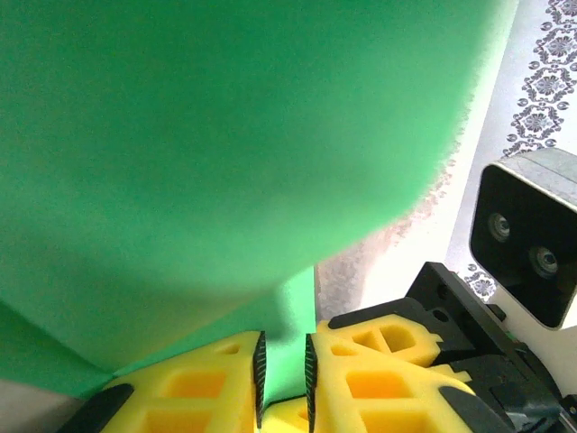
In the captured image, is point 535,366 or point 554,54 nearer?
point 535,366

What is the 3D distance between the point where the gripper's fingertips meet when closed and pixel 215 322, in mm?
22

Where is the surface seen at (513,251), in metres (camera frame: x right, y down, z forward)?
(0.072, 0.010, 0.110)

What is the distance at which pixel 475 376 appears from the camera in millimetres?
111

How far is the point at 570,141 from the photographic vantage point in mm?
552

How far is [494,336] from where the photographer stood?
0.414ft

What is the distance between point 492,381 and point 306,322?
6.3 centimetres

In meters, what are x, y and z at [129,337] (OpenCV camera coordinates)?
(-0.029, 0.022, 0.066)

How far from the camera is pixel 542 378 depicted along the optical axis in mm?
119

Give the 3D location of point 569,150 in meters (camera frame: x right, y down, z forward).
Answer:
(0.453, -0.110, 0.554)

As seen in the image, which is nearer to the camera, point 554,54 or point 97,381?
point 97,381

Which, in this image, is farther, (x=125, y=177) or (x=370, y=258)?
(x=370, y=258)

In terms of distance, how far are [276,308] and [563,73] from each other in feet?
2.26

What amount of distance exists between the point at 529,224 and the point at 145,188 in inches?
4.07

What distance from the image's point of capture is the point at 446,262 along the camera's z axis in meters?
0.66

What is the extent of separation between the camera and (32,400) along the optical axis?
0.06m

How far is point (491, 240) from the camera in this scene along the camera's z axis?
4.64 inches

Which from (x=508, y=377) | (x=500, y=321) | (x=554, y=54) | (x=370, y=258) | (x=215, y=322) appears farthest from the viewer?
(x=554, y=54)

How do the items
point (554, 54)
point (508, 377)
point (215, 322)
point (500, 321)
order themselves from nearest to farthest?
1. point (215, 322)
2. point (508, 377)
3. point (500, 321)
4. point (554, 54)

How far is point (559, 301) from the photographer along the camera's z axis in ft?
0.33

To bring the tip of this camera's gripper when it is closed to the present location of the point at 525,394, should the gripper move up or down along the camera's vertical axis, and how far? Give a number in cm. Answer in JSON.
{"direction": "down", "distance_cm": 1.9}

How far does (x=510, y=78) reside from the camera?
1.928ft

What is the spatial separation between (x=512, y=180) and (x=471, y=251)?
3.6 centimetres

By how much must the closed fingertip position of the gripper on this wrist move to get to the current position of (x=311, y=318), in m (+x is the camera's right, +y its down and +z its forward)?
(0.008, -0.005, 0.010)

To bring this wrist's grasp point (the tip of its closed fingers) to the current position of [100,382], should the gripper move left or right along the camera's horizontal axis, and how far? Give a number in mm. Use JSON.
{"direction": "left", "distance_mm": 34}

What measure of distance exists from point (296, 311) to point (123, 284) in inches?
1.99

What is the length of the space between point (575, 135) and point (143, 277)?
0.70 meters
